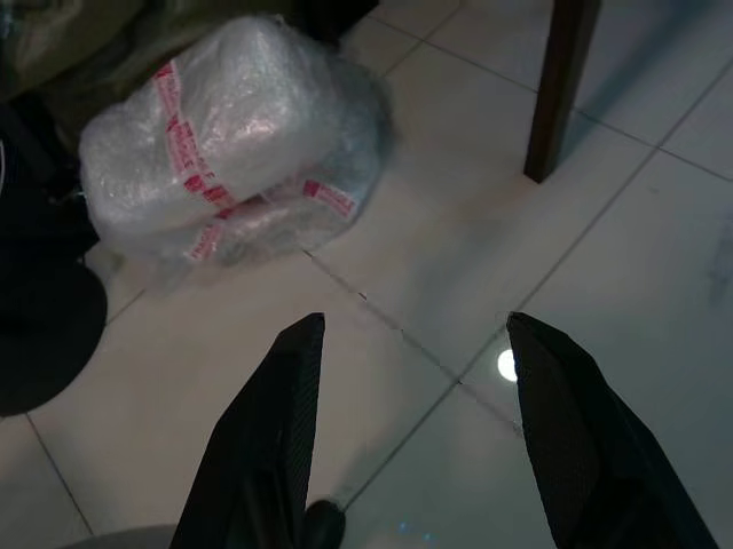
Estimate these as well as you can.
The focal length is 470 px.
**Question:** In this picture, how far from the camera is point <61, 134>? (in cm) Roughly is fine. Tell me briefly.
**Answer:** Point <61, 134> lies at roughly 93 cm from the camera.

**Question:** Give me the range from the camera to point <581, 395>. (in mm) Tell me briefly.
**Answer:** Point <581, 395> sits 77 mm from the camera.

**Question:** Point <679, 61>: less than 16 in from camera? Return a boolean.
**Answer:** False

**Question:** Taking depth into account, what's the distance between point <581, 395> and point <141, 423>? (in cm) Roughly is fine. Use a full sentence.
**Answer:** The direct distance between point <581, 395> and point <141, 423> works out to 85 cm.

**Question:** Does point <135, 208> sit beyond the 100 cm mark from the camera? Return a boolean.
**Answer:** False

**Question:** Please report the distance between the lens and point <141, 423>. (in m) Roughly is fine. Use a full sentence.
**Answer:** From where the picture was taken, point <141, 423> is about 0.78 m away.

